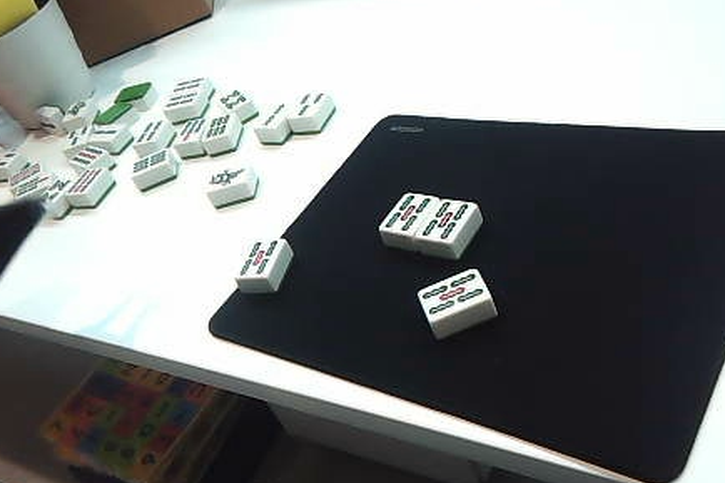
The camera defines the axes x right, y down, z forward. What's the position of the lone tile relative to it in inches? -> (-2.8, 0.6, 23.5)
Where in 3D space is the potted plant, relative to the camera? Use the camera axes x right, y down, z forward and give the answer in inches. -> (-16.7, -9.7, 39.9)
